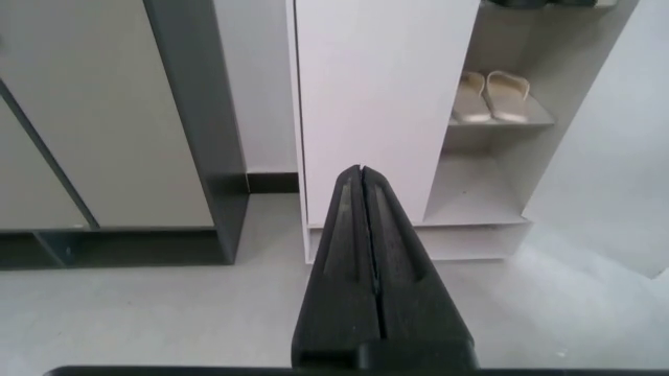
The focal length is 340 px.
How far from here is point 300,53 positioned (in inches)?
18.73

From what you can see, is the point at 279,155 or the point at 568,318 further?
the point at 279,155

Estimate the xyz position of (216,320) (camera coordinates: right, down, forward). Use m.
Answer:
(-0.242, 0.264, 0.701)

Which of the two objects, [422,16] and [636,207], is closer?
[422,16]

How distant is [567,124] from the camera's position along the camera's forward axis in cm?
58.7

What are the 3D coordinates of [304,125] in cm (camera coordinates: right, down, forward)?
(-4.7, -11.0, 55.3)

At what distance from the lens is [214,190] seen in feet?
2.192

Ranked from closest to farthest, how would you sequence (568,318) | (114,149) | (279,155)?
(114,149) < (568,318) < (279,155)

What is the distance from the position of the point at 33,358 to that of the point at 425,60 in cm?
88.5

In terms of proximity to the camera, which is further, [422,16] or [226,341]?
[226,341]

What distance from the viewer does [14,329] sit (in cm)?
67.8

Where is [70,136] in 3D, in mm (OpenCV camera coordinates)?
(-429, -93, 546)

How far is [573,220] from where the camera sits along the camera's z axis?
656mm

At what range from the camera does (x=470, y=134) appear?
0.872 meters

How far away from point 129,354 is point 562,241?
3.332ft

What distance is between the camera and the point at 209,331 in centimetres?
68.4

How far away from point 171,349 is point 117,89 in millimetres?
488

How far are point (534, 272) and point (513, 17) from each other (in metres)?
0.571

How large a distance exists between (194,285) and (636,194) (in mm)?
867

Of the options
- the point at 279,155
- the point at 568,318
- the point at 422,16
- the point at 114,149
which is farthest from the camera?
the point at 279,155

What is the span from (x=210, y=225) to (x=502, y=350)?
0.639 metres

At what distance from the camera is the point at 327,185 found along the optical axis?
0.636 meters

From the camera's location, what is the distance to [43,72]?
1.568 ft
